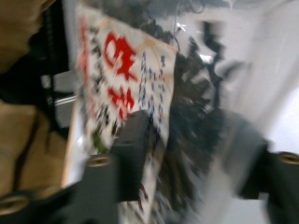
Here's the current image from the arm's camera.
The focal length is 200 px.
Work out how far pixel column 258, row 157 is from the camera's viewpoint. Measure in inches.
2.7

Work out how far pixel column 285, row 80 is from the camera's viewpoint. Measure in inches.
10.6

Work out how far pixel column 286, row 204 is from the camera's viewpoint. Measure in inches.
2.0

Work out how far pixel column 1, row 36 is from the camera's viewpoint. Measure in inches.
14.0

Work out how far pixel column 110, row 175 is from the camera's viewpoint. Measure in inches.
2.4

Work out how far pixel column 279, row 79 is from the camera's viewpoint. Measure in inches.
10.5

